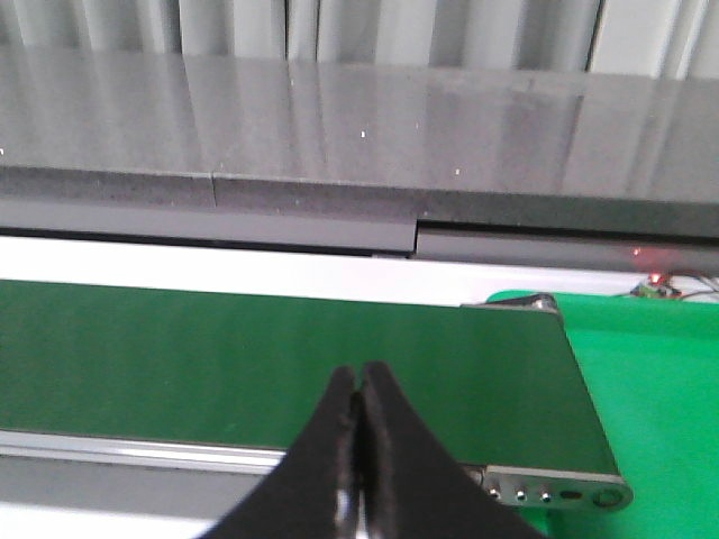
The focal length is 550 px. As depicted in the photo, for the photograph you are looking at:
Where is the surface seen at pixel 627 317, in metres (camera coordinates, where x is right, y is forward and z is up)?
(0.249, 0.512, -0.056)

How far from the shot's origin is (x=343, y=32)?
1.066m

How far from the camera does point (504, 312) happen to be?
431 millimetres

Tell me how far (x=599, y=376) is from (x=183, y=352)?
33.8 centimetres

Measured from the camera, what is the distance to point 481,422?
338mm

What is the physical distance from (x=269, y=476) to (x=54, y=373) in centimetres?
34.5

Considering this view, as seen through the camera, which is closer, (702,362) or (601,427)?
(601,427)

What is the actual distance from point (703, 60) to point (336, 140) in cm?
79.6

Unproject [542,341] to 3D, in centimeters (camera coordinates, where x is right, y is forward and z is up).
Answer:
(13.5, 40.3, -6.2)

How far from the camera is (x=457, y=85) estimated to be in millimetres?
940

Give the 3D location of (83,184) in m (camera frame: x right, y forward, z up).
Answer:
(-0.290, 0.593, 0.076)

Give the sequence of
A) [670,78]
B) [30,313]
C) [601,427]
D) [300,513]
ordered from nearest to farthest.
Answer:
[300,513], [601,427], [30,313], [670,78]

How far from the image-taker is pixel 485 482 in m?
0.310

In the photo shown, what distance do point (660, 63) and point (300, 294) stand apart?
0.889 metres

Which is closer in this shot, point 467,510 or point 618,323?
point 467,510

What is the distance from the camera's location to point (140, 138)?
664mm

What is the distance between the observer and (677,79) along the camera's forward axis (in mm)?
1043

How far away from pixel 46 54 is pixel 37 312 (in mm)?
814

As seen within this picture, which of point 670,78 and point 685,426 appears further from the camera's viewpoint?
point 670,78

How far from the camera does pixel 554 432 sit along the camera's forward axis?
33.2 cm

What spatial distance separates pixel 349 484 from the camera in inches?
2.89

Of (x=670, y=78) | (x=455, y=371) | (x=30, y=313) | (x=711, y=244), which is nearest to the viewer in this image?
(x=455, y=371)

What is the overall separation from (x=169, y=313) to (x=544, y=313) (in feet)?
0.943
